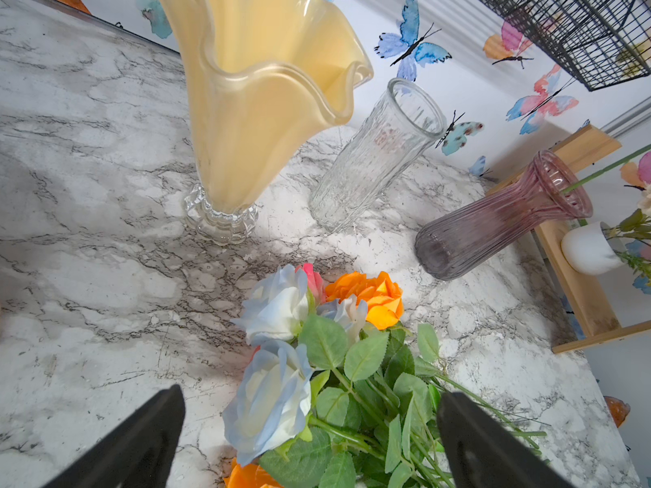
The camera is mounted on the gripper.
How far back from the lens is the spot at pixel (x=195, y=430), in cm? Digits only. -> 24.1
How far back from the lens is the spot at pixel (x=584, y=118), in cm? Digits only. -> 65.9
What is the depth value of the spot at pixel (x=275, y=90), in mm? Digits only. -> 156
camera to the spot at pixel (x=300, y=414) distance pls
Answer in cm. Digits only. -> 18.5
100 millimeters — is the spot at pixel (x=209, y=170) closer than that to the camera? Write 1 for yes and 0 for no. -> 0
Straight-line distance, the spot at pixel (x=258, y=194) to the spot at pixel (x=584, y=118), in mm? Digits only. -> 786
